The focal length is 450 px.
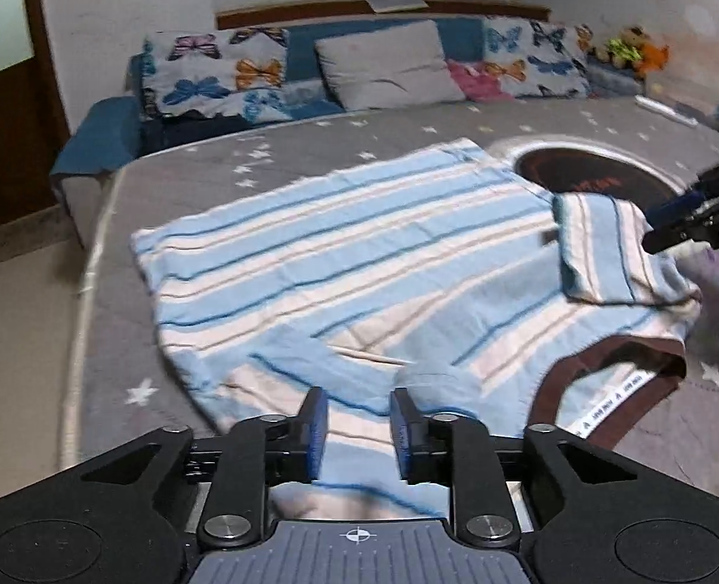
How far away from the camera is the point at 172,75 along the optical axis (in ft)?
4.976

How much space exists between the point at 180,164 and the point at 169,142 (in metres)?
0.805

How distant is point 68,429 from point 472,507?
0.904 feet

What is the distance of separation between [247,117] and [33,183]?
1.367 meters

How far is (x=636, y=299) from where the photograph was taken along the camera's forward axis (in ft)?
1.003

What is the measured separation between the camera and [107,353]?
29.2 centimetres

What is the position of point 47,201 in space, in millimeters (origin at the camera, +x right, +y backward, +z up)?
(-1705, -1975, 496)

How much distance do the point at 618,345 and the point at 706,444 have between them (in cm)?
9.5

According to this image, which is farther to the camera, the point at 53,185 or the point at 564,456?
the point at 53,185

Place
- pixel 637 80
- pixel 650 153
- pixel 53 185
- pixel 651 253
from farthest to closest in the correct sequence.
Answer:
1. pixel 637 80
2. pixel 53 185
3. pixel 650 153
4. pixel 651 253

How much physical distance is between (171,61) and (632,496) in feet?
6.262

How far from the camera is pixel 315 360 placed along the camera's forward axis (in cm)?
27.6

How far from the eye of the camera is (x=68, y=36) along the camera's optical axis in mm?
1438

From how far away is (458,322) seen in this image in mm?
299

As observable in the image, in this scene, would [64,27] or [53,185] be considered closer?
[53,185]

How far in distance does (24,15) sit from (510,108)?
2285 mm

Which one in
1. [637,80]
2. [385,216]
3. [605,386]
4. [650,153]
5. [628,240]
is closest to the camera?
[605,386]

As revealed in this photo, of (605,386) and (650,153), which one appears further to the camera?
(650,153)

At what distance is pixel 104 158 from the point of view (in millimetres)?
1118

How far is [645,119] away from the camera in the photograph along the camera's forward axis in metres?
0.735

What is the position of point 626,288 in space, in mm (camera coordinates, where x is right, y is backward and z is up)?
(212, -311, 3)

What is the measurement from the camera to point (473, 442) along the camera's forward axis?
90mm

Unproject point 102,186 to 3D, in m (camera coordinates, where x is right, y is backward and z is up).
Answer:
(-0.758, -1.137, 0.311)
